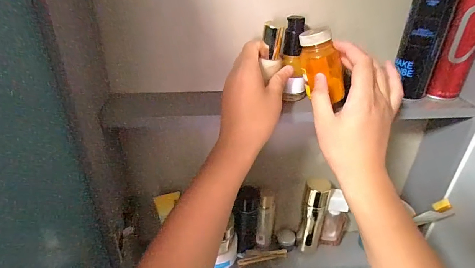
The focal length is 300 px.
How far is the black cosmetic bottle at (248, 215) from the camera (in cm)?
57.3
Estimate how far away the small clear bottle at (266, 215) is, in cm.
58.2
